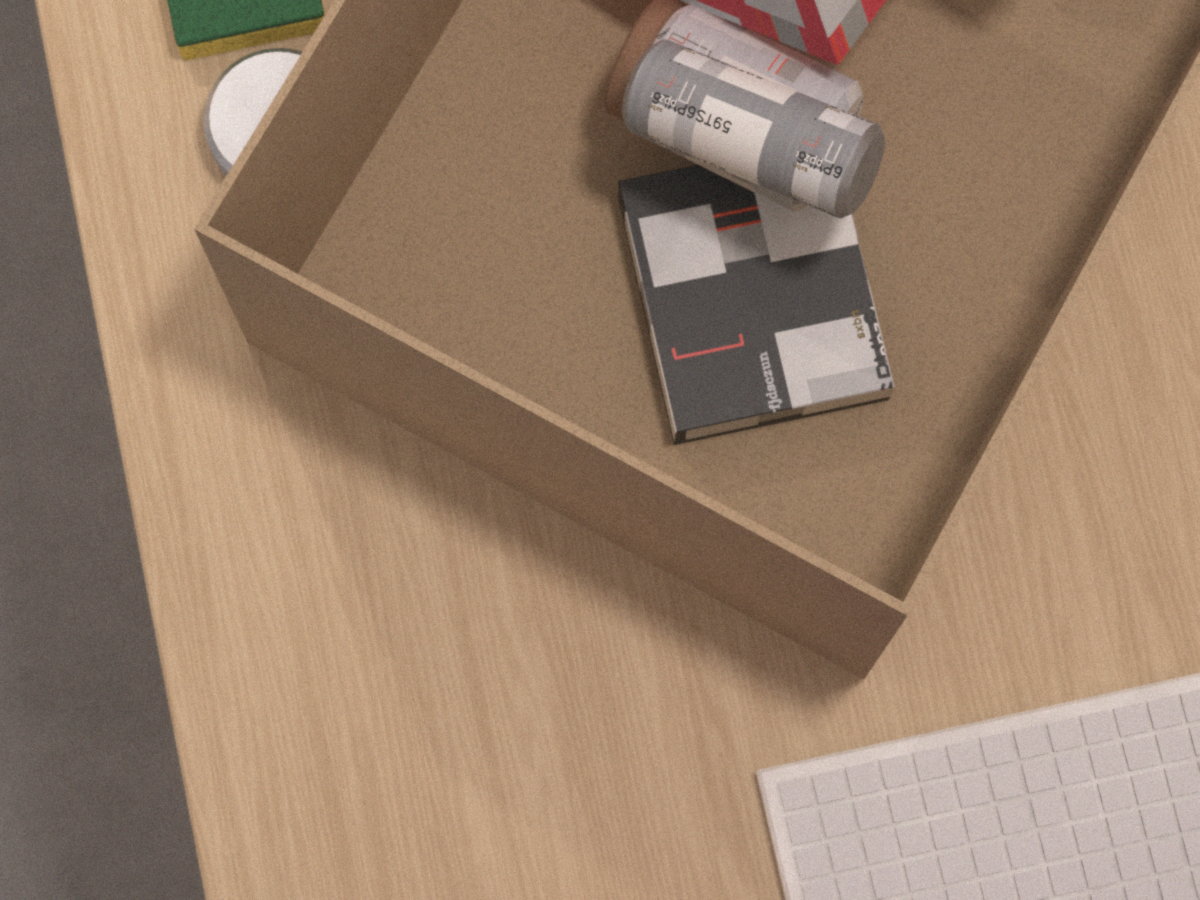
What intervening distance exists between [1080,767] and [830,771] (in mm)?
137

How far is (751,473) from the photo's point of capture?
157.4 centimetres

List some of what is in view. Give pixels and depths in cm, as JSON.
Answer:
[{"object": "can", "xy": [753, 128], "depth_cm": 144.9}]

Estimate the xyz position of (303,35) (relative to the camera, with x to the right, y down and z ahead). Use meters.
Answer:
(-0.174, -0.244, 1.632)

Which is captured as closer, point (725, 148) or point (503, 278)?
point (725, 148)

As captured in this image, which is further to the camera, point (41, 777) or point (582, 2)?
point (41, 777)

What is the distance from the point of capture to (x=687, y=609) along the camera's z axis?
5.118 feet

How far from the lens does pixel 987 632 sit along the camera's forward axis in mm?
1557

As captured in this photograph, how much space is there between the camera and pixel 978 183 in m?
1.613

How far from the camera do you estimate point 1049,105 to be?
1.623 metres

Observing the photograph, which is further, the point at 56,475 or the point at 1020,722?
the point at 56,475

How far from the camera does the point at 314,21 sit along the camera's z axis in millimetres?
1615

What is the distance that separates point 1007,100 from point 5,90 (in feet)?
3.843

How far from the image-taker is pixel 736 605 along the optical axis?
1.547 meters

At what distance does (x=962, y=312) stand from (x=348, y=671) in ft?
1.331

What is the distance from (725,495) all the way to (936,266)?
0.183 metres

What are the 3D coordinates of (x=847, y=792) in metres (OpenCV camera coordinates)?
(0.136, 0.188, 1.524)

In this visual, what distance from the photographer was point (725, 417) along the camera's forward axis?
1.548 metres
